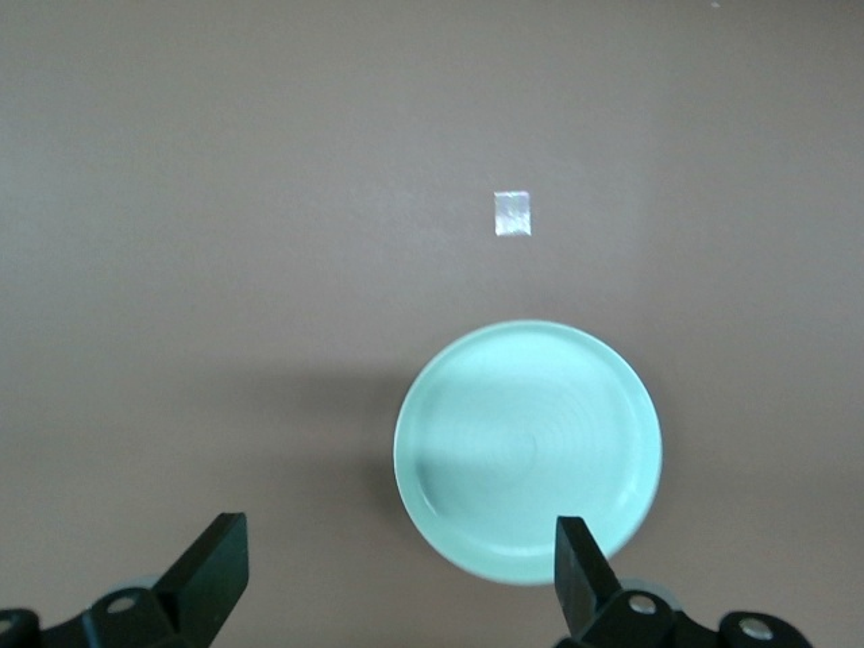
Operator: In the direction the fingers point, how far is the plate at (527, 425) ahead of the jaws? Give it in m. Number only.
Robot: 0.206
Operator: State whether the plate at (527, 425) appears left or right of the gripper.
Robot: right
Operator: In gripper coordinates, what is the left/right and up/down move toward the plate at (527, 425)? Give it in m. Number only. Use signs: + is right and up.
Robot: 0.075, -0.024
